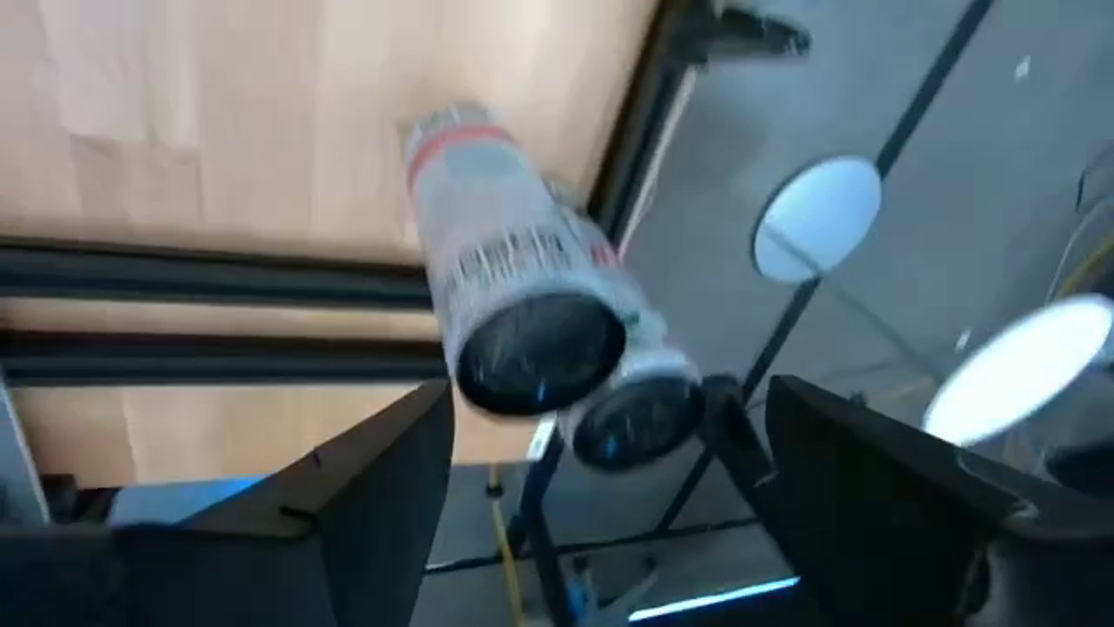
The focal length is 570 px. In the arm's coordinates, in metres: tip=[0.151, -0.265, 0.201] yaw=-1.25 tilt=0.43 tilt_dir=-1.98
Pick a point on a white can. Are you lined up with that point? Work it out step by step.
White can: at (524, 303)
Spot straight below the gripper: (431, 100)
Error right in the picture ~ 0.001 m
Error up in the picture ~ -0.016 m
Picture right, in the arm's axes = (cos(yaw), sin(yaw)) = (cos(-1.25), sin(-1.25)) = (0.315, -0.949)
Picture up, in the arm's axes = (-sin(yaw), cos(yaw)) = (0.949, 0.315)
Move = error right * picture right + error up * picture up = 0.001 * (0.315, -0.949) + (-0.016) * (0.949, 0.315) = (-0.015, -0.006) m
Target = tip + move = (0.151, -0.265) + (-0.015, -0.006) = (0.136, -0.271) m
Length of the move = sqrt((-0.015)**2 + (-0.006)**2) = 0.016 m
Lined up (within 0.02 m)? 0.016 < 0.02, so yes
